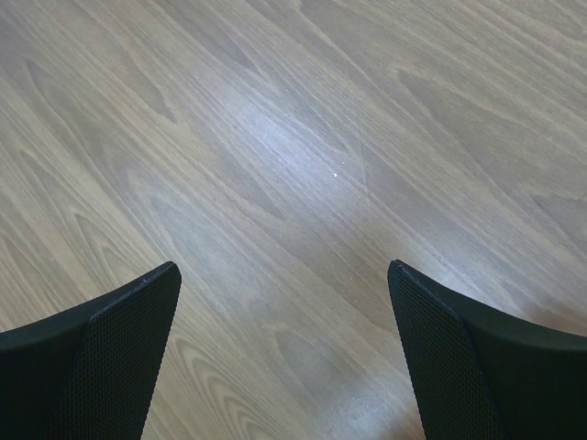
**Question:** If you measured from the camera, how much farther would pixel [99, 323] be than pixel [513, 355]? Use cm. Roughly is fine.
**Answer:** around 3 centimeters

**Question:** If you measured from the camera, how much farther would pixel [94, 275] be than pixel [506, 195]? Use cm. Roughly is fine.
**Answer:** around 7 centimeters

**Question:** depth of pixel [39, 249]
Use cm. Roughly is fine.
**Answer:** around 34 centimeters

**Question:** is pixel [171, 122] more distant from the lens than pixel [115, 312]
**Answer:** yes

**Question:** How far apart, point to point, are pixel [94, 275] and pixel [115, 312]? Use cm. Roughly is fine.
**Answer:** around 26 centimeters

